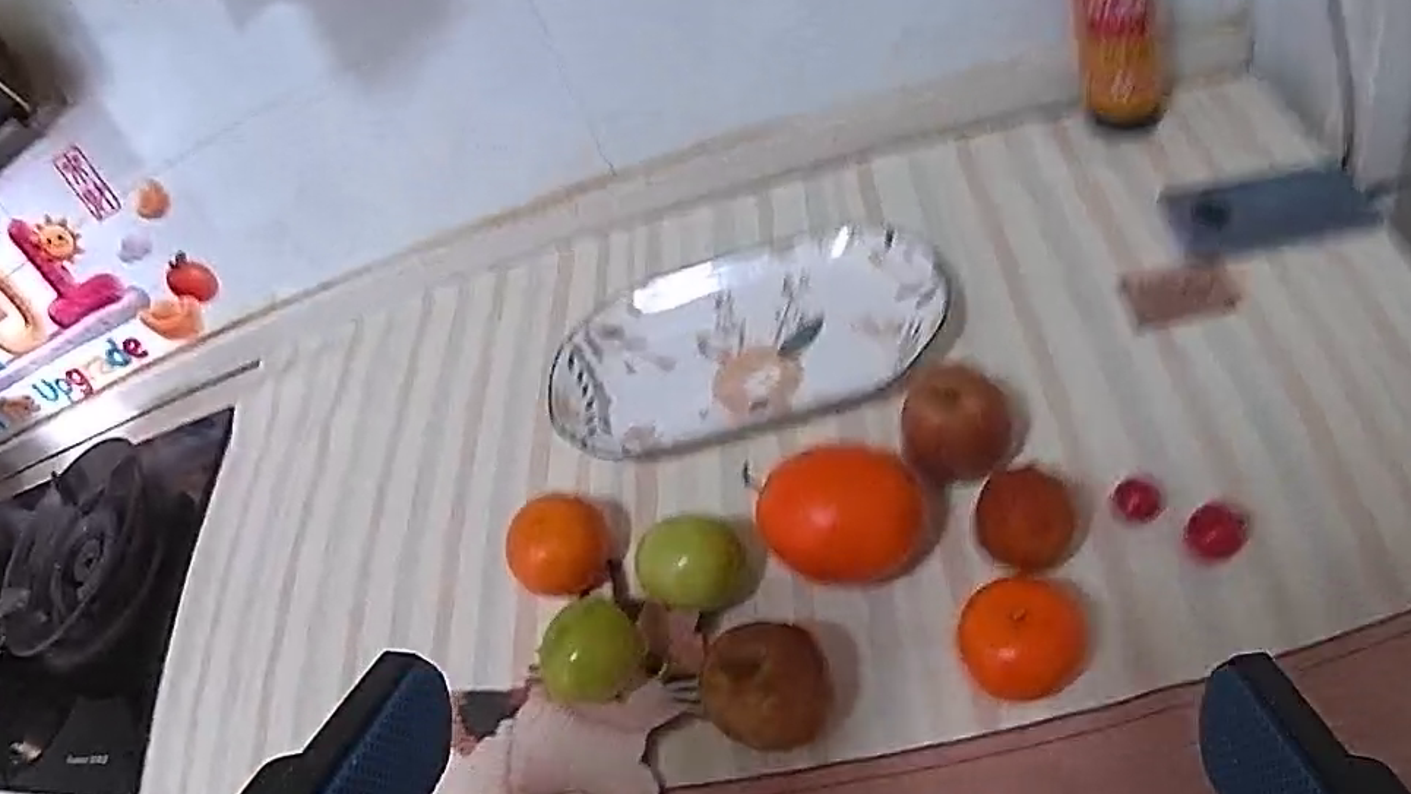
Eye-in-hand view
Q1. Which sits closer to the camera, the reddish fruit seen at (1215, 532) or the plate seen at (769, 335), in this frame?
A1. reddish fruit

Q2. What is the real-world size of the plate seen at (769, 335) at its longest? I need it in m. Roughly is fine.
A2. 0.28

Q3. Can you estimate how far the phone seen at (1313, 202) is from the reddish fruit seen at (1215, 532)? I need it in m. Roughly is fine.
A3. 0.29

